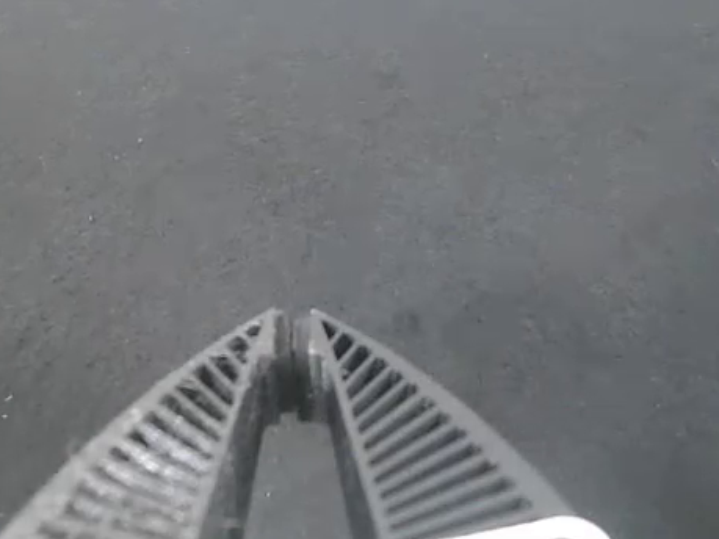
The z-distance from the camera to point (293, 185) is two hundred forty-nine millimetres.
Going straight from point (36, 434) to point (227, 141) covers one hundred twenty-one millimetres.
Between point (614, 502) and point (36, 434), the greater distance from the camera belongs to point (36, 434).
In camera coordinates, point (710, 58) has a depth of two hundred thirty millimetres.
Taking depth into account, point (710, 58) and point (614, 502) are one hundred fifty millimetres apart.
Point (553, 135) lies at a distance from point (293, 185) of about ninety millimetres.
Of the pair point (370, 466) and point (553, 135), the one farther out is point (553, 135).
